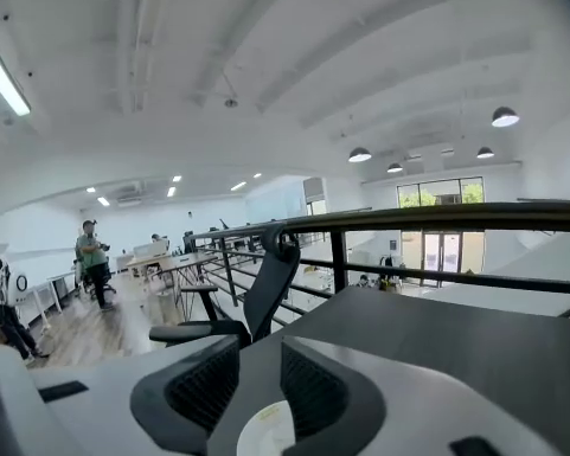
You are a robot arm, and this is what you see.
Looking at this photo, would you say point (x=405, y=235) is nearer to the camera than point (x=217, y=142)? (yes/no)
No.
Point (x=405, y=235) to point (x=383, y=258), how far in meters? No need to be exact.
~1.5m.
Distance, point (x=399, y=235) to point (x=141, y=300) in meters? No need to be exact.
~9.3m.
Point (x=153, y=309) from point (x=172, y=295), distance in meters? No need to be exact.
~0.6m.
